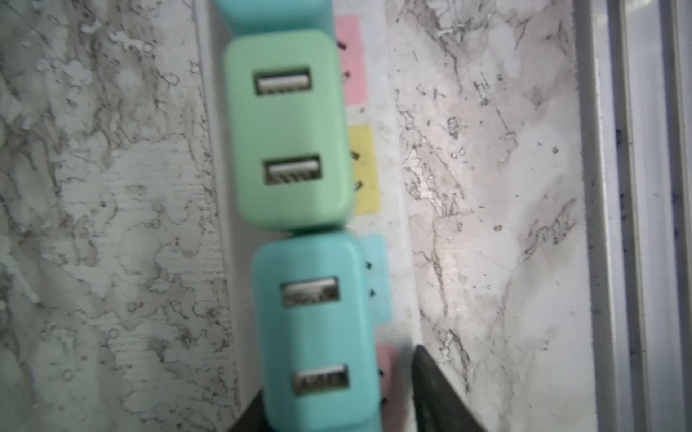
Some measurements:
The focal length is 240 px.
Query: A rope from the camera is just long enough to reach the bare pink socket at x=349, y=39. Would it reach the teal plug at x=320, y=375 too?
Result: yes
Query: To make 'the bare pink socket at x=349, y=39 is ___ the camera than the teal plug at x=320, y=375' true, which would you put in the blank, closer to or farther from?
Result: farther from
